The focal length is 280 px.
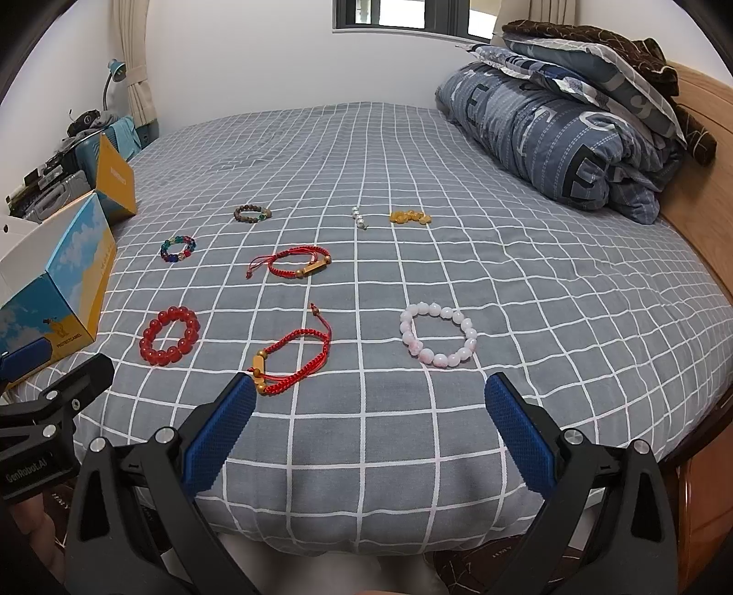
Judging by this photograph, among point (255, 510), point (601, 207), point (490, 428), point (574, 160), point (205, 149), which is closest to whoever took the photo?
point (255, 510)

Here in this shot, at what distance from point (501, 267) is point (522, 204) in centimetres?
22.5

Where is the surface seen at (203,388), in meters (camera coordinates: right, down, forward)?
(-0.134, 0.071, 0.184)

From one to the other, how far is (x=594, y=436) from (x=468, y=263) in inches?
9.10

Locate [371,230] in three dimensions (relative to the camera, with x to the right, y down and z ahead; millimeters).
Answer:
(-3, -87, 360)

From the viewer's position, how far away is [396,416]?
181mm

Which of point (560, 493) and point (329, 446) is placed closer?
point (560, 493)

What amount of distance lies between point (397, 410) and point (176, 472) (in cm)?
15.4

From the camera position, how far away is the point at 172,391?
0.18 metres

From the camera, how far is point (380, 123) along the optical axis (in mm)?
872

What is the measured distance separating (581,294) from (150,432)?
0.45m

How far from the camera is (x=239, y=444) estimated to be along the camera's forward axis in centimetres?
15.9

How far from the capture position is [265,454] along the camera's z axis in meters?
0.16

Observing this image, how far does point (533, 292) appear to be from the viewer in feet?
0.92

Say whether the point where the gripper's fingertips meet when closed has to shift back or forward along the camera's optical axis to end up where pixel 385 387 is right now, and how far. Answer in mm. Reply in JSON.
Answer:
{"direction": "forward", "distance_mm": 67}

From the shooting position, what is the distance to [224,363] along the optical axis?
0.21 metres

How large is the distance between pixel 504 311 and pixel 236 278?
28.7 centimetres

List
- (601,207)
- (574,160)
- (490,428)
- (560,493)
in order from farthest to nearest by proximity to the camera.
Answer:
(601,207)
(574,160)
(490,428)
(560,493)

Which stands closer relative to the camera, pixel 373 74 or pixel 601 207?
pixel 601 207

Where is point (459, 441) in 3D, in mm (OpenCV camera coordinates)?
(57, 97, 166)

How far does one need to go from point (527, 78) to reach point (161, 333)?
2.765 ft

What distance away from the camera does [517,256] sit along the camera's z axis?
326mm

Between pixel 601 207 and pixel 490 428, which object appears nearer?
pixel 490 428

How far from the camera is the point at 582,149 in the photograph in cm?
36.1

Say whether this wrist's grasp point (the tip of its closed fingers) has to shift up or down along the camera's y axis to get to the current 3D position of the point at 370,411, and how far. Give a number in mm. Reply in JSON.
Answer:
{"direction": "down", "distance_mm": 42}

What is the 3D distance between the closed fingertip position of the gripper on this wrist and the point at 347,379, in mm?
78

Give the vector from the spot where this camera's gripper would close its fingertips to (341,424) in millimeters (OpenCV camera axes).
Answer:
(-24, 49, 47)
